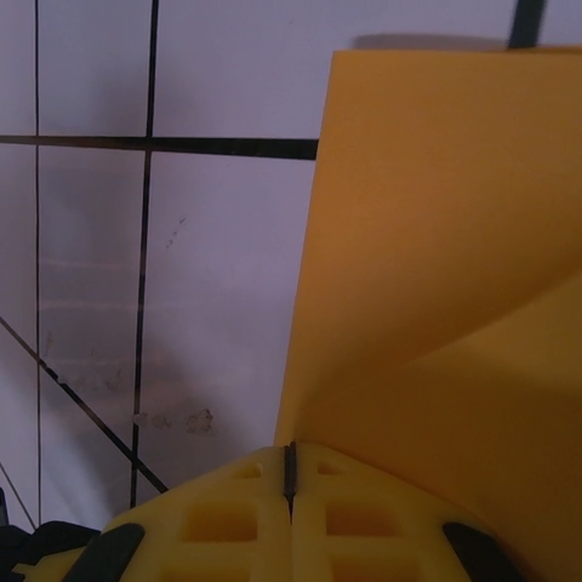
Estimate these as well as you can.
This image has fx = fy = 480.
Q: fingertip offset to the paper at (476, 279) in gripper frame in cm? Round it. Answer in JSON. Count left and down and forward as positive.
{"left_cm": -2, "down_cm": -5, "forward_cm": -1}
